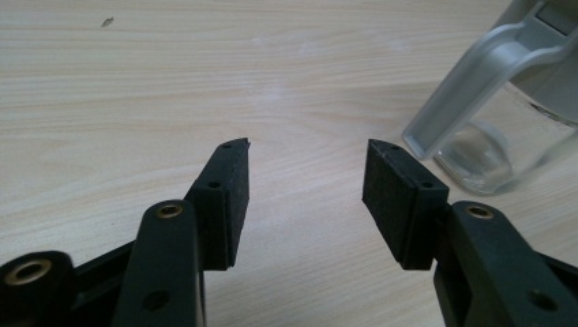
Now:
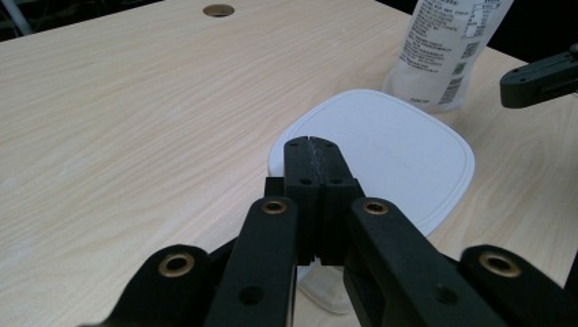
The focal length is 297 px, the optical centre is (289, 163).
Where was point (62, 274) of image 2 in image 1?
[308, 127]
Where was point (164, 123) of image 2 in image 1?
[385, 48]
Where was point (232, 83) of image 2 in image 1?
[444, 41]
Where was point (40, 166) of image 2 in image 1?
[280, 39]
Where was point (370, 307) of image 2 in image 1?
on the gripper
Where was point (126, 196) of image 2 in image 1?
[358, 91]
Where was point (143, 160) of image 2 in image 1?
[370, 69]
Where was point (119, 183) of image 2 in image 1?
[350, 78]
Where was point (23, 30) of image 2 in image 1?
out of view
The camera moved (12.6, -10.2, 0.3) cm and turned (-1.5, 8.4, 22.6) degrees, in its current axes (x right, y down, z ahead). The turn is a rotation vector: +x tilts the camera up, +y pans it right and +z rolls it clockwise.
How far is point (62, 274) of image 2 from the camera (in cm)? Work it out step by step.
Match in image 1: (308, 127)
Lens distortion: small
With the camera's turn undone = (308, 127) rotated by (1.5, -8.4, -22.6) degrees = (249, 123)
Parallax in x = 249 − 62 = 187 px
Pixels from centre = 249 − 289 = -40 px
Depth = (focal length × move right − pixels from centre × move ahead) ÷ parallax = (297 × 12.6 − (-40) × 0.3) ÷ 187 = (3742.2 − (-12)) ÷ 187 = 3754.2 ÷ 187 = 20.1 cm
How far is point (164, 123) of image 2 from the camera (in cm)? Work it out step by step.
Match in image 1: (385, 48)
Lens distortion: small
With the camera's turn undone = (385, 48) rotated by (1.5, -8.4, -22.6) degrees = (289, 23)
Parallax in x = 289 − 164 = 125 px
Pixels from centre = 289 − 289 = 0 px
Depth = (focal length × move right − pixels from centre × move ahead) ÷ parallax = (297 × 12.6 − 0 × 0.3) ÷ 125 = (3742.2 − 0) ÷ 125 = 3742.2 ÷ 125 = 29.9 cm
